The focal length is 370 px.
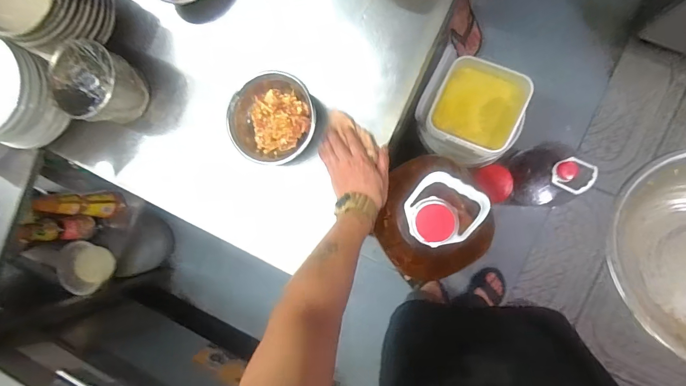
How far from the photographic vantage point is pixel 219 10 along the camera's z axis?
81.4 cm

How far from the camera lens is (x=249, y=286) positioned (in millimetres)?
1696

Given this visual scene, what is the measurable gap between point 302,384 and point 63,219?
1.087m

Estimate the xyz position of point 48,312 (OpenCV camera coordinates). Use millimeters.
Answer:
(-805, 327, 1020)

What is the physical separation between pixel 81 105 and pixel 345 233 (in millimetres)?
620

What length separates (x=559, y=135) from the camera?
1.545 metres

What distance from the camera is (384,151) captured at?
70.5 cm

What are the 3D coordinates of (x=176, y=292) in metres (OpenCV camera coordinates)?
(-0.699, 0.419, 1.565)

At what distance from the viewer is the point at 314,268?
49.8cm

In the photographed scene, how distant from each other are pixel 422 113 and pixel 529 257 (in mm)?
796

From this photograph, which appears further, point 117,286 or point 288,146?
point 117,286

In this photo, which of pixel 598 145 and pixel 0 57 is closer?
pixel 0 57

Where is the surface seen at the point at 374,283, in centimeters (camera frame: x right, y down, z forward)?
(12.2, 34.9, 144.1)

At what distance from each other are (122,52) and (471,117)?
0.838m

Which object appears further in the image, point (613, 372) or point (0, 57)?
point (613, 372)

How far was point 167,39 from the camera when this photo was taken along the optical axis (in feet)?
2.688

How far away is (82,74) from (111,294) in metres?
0.753

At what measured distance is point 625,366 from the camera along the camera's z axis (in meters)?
1.386

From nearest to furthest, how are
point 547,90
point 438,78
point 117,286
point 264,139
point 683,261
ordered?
point 683,261 < point 264,139 < point 438,78 < point 117,286 < point 547,90

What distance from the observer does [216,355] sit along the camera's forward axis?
122.5 cm

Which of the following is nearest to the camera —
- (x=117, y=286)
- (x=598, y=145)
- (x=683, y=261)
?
(x=683, y=261)

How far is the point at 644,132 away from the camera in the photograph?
1.340 meters

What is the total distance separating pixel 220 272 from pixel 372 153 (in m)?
1.189
